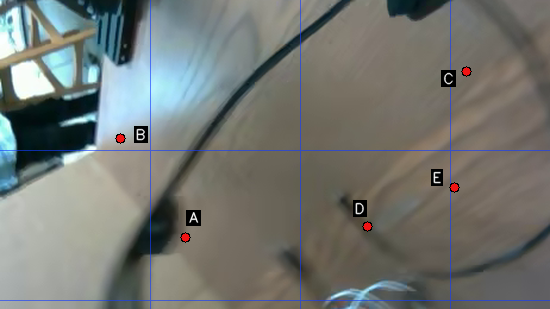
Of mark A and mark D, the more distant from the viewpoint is mark A.
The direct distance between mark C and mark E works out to 11.1 cm.
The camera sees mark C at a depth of 31.2 cm.
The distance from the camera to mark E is 36.7 cm.
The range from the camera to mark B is 75.6 cm.
